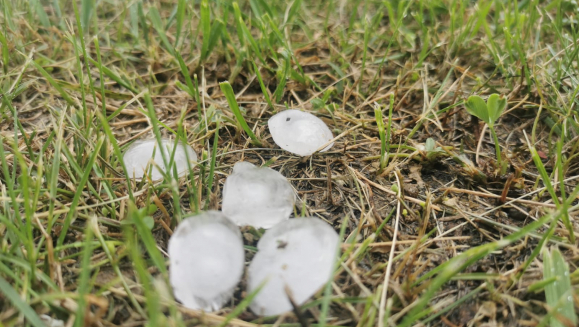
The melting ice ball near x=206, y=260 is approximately 18 mm in width.
